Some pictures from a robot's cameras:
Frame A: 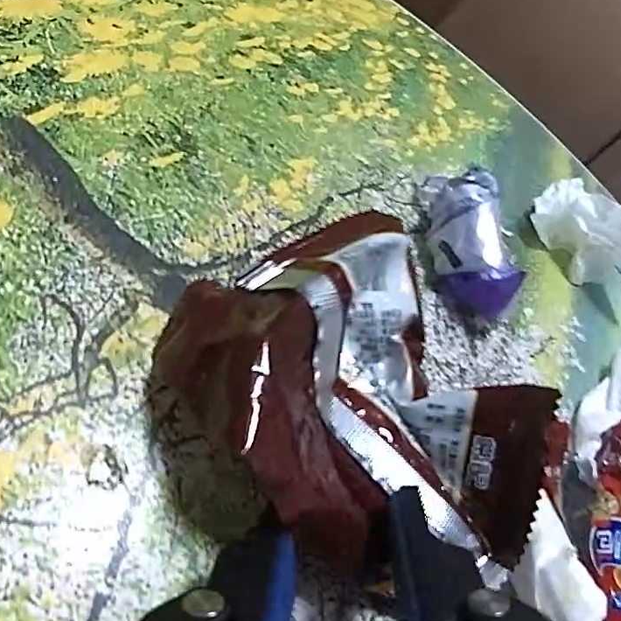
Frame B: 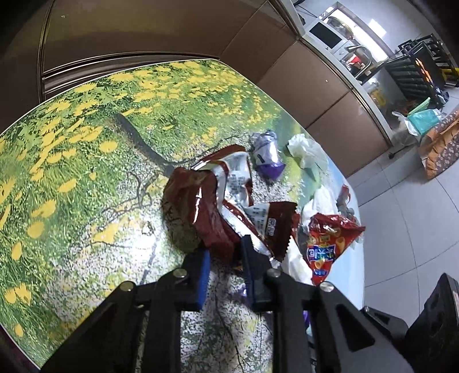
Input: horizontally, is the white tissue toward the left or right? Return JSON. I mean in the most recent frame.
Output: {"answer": "right"}
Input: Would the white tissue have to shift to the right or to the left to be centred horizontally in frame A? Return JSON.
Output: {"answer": "left"}
